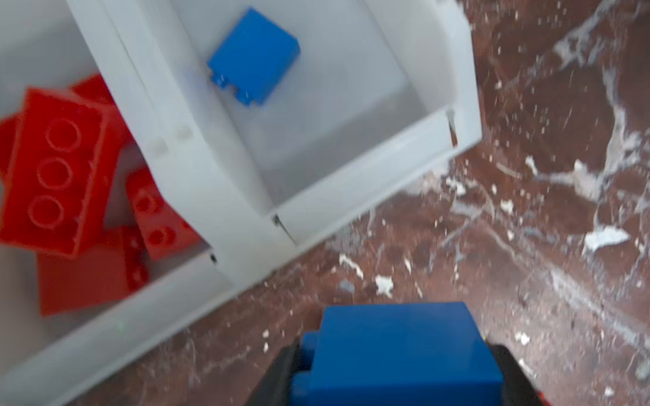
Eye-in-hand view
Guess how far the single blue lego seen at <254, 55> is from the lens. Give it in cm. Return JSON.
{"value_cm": 21.2}

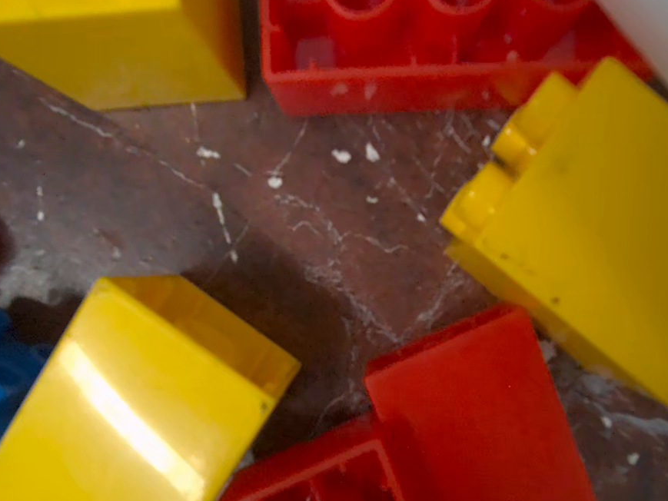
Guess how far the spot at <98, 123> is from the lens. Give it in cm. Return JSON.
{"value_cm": 11.3}

